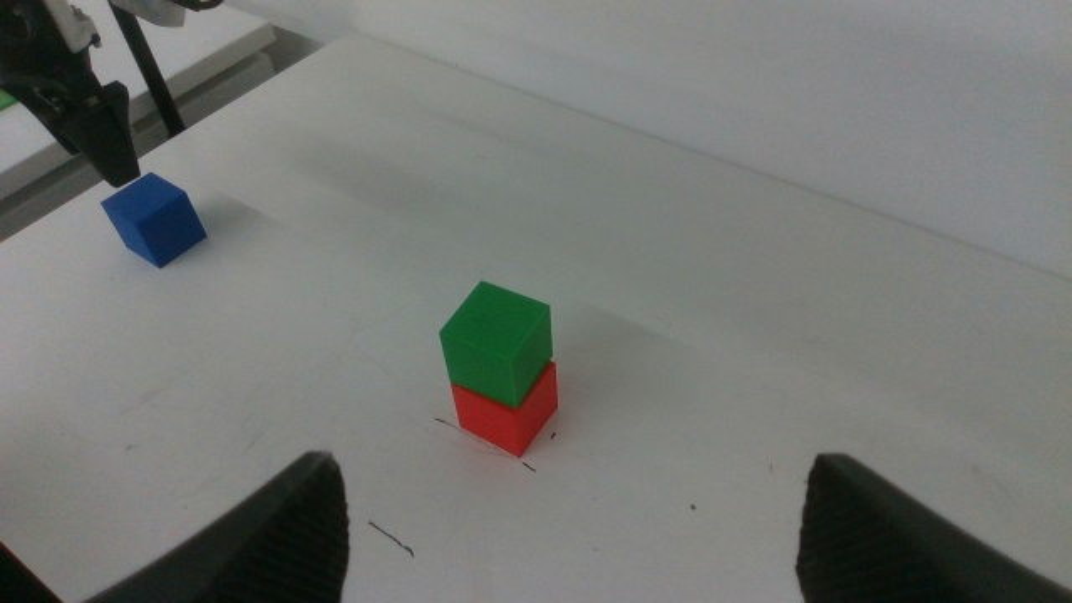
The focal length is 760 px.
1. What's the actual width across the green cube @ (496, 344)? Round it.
The real width of the green cube @ (496, 344) is roughly 7cm.
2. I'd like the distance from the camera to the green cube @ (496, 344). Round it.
From the viewpoint of this photo, the green cube @ (496, 344) is 45cm away.
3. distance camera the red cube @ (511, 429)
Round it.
From where the picture was taken, the red cube @ (511, 429) is about 49cm away.
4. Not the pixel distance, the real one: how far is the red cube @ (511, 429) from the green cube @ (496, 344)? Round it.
The actual distance between the red cube @ (511, 429) and the green cube @ (496, 344) is close to 7cm.
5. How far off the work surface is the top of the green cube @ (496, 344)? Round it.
Measured up from the work surface, the highest point of the green cube @ (496, 344) is at 10cm.
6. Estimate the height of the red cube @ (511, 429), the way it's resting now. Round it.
In this pose, the height of the red cube @ (511, 429) is 4cm.
